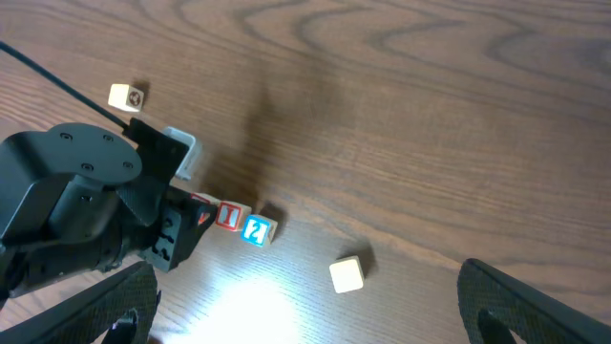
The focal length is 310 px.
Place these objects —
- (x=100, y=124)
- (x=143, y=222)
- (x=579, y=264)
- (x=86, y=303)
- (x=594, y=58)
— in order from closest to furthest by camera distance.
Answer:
(x=86, y=303), (x=143, y=222), (x=579, y=264), (x=594, y=58), (x=100, y=124)

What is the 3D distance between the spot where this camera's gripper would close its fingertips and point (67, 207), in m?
0.17

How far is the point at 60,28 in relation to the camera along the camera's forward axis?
524 millimetres

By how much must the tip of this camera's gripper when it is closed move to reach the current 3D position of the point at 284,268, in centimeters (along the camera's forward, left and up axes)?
(28.4, 2.1, -8.5)

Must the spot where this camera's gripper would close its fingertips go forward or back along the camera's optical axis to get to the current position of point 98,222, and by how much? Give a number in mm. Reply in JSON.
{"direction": "forward", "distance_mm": 114}

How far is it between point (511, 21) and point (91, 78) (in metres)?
0.60

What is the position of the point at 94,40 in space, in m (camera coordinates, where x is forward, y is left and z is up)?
(0.502, 0.340, 0.213)

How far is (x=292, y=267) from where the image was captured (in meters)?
0.38

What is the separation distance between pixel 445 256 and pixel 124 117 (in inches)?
18.83

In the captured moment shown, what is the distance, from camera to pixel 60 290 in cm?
45.6

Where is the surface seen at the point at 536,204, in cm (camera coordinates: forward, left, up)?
(32.2, -24.5, -3.5)

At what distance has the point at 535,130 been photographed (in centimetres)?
33.1

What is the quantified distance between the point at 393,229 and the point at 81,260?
0.30 metres

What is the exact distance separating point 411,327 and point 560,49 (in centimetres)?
34.4

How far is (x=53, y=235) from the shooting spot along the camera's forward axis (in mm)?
196

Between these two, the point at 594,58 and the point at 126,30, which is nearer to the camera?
the point at 594,58

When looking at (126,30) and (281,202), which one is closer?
(281,202)

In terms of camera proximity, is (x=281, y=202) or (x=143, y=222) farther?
(x=281, y=202)

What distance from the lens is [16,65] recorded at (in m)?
0.54

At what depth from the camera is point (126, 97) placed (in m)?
0.43

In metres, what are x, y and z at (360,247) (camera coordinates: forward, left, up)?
(0.360, -0.067, -0.089)

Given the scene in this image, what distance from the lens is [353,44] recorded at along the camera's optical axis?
394 mm

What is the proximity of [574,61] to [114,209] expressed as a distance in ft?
1.52

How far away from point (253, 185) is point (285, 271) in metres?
0.12

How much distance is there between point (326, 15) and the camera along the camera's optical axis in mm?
408

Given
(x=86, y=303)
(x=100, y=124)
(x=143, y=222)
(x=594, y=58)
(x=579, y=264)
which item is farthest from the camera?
(x=100, y=124)

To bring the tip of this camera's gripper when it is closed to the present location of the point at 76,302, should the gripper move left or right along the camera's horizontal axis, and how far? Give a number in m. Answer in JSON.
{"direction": "left", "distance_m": 0.049}
